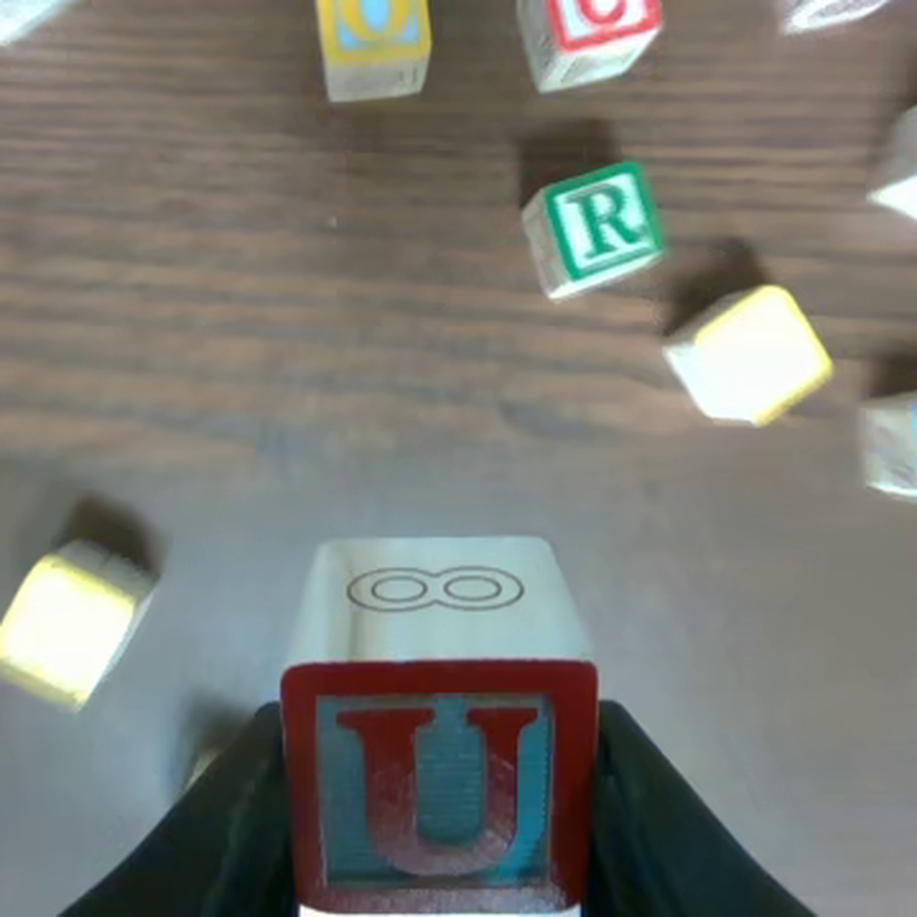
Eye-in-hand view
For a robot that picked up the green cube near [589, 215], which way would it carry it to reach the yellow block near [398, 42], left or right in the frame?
Left
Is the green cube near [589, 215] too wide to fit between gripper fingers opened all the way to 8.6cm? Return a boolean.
False
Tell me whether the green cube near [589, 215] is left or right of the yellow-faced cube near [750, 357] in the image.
Left
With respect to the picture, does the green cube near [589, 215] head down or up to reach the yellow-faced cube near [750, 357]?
Down
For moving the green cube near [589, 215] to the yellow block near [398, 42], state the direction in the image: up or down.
Up
